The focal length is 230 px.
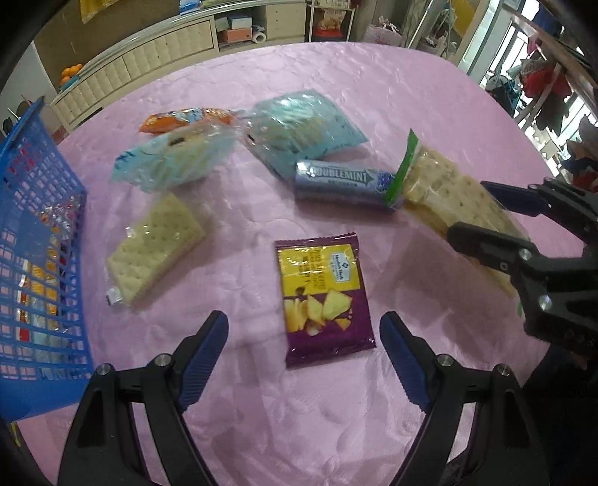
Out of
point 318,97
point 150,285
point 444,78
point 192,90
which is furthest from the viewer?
point 444,78

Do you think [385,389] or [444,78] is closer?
[385,389]

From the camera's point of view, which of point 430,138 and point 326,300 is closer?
point 326,300

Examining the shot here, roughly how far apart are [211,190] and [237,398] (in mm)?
157

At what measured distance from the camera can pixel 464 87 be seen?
29.5 cm

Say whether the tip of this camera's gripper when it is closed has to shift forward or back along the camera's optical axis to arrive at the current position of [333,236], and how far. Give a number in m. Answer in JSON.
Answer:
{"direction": "forward", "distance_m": 0.033}

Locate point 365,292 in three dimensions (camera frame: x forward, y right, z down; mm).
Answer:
(137, 39, 26)

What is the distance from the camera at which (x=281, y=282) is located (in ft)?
0.453

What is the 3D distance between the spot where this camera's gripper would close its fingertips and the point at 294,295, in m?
0.010

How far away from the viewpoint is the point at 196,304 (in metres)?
0.140

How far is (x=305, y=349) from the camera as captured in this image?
124mm

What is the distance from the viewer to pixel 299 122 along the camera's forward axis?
152 millimetres

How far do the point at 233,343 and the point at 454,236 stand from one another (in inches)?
5.72

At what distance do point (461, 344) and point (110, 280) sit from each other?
288mm

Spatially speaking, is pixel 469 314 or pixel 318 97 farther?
pixel 318 97

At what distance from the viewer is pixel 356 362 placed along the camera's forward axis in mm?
133

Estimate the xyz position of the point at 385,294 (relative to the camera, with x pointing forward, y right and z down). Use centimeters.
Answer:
(14.9, 5.7, 3.0)

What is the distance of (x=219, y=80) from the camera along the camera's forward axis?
0.236m

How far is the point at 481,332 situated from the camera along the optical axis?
140mm

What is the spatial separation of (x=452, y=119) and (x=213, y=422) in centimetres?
42.8

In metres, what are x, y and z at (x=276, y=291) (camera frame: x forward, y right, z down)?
(0.147, -0.017, 0.026)

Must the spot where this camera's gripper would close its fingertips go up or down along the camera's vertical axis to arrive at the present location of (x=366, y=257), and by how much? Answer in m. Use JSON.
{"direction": "up", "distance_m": 0.030}

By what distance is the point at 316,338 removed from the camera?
125mm

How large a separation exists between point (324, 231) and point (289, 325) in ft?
0.234

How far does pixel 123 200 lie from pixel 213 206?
10.4 cm

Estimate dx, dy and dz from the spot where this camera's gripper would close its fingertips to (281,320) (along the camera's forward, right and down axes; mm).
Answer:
(10, -13, 9)

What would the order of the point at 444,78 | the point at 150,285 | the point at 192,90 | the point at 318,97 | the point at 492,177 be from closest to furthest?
the point at 150,285, the point at 318,97, the point at 492,177, the point at 192,90, the point at 444,78
